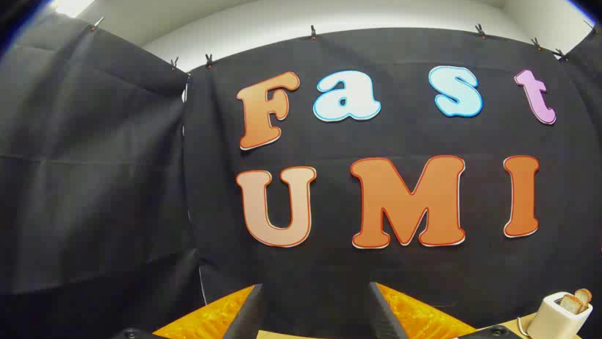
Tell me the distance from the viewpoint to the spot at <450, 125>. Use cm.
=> About 64.4 cm.
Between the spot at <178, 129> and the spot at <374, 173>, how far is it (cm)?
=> They're about 96.1 cm apart.
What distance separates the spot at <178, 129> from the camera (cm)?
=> Roughly 107.6 cm.
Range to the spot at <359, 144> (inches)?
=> 29.6 in.
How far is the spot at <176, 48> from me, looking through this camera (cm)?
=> That's 129.1 cm.
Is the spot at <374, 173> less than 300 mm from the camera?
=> no
